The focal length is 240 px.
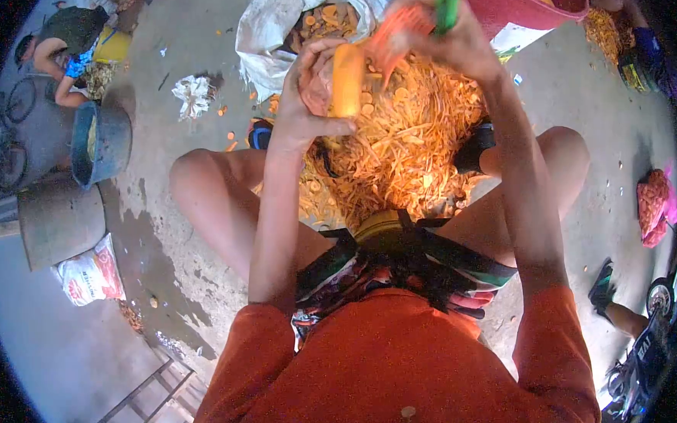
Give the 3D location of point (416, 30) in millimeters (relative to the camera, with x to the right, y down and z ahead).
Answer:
(83, -191, 186)

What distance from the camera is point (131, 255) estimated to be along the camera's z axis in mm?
1122

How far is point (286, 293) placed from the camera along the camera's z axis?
0.320 meters

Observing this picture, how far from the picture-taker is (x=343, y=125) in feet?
0.678

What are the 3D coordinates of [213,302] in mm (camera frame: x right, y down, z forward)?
(-645, 472, 1042)

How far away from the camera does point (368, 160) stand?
661 mm

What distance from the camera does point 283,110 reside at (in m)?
0.258

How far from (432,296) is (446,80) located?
0.597 metres

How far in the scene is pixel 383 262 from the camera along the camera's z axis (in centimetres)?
43.1

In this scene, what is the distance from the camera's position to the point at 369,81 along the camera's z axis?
505 millimetres

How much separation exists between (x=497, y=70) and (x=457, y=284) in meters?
0.332

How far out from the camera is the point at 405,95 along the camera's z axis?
50.1 centimetres

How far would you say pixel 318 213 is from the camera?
83.0 centimetres

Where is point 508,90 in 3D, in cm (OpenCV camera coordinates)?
(19.1, -13.5, 18.9)
